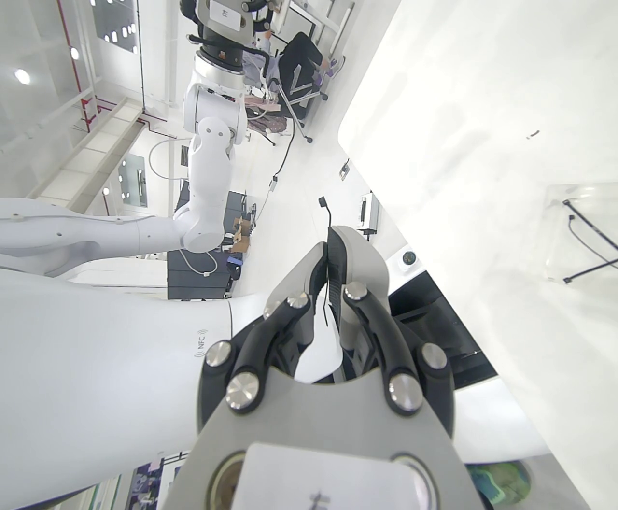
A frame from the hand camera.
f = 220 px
What depth would a depth sensor at the camera report for the spot at pixel [299, 66]? A rough figure will do. 2.2 m
Report the point-to-point distance between the spot at pixel [100, 53] and the spot at pixel [537, 466]. A rough figure will do. 8.3 m
I'm trying to figure out if the spot at pixel [100, 53] or the spot at pixel [537, 466] is closer to the camera. Which? The spot at pixel [537, 466]
Which object has the greater depth, the spot at pixel [339, 42] or the spot at pixel [185, 415]? The spot at pixel [339, 42]
Which is at a greater distance from the camera, the spot at pixel [503, 99] or the spot at pixel [339, 210]? The spot at pixel [339, 210]
